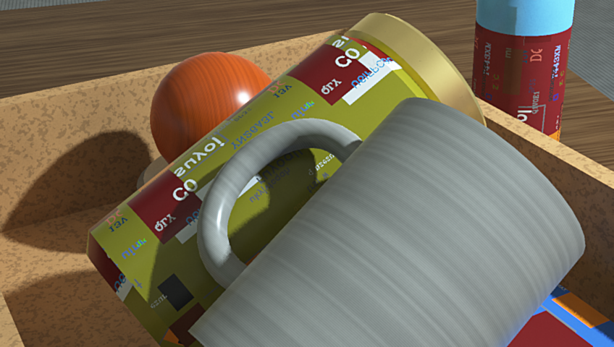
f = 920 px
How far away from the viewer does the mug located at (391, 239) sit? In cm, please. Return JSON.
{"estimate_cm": 24.1}
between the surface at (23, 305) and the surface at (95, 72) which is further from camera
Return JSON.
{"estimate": "surface at (95, 72)"}
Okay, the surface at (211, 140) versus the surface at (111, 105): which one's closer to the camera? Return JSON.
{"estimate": "surface at (211, 140)"}
